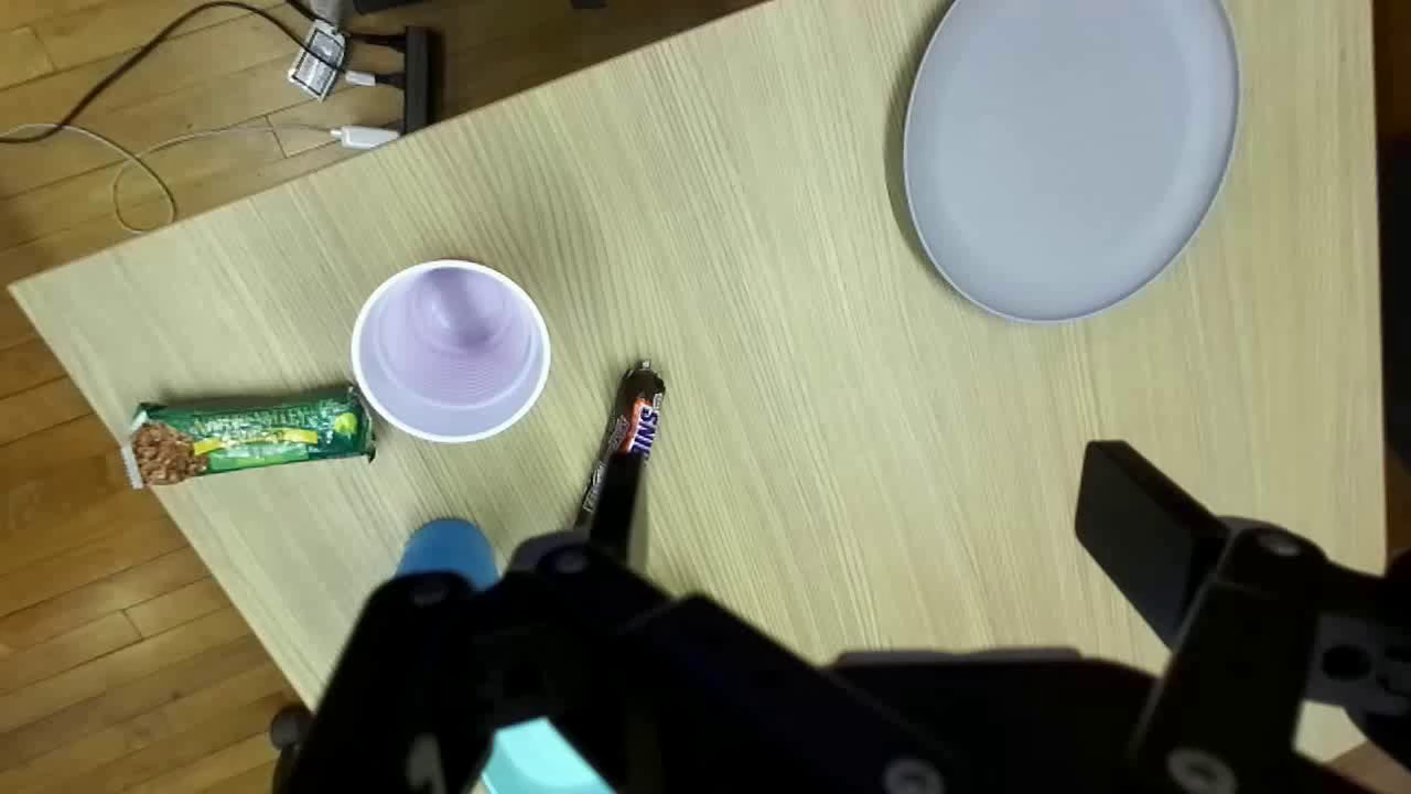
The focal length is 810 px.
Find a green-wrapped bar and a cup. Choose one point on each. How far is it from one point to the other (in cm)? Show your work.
Green-wrapped bar: pixel (198, 439), depth ≈ 46.7 cm
Cup: pixel (448, 329), depth ≈ 50.3 cm
Offset across the image ≈ 14.8 cm
Depth offset = 50.3 - 46.7 = 3.6 cm
Straight-line distance = sqrt(offset across the image^2 + depth offset^2) = sqrt(14.8^2 + 3.6^2) = 15.2 cm
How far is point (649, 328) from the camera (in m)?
0.538
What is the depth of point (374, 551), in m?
0.542
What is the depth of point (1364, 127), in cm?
62.1
